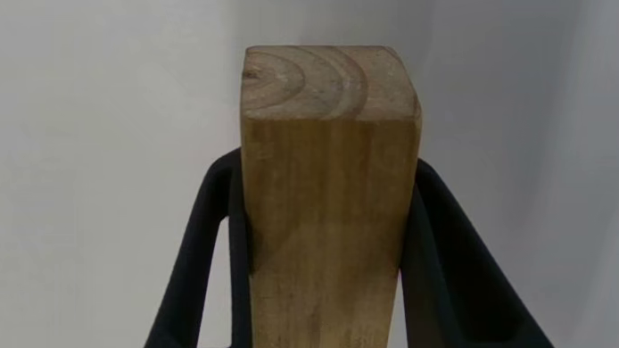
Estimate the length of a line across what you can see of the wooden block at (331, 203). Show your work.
Physical size ≈ 2.9 cm
Edges: (245, 203), (408, 203)
Apparent size = 408 − 245 = 163 px
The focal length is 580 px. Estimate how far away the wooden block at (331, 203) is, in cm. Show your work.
Depth = focal length × physical size / apparent size = 580 × 2.9 / 163 = 10.3 cm
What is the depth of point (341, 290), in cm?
11.5
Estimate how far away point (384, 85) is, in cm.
10.4
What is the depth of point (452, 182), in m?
0.168
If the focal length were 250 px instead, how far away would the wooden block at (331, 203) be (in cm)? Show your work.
Depth = focal length × physical size / apparent size = 250 × 2.9 / 163 = 4.4 cm
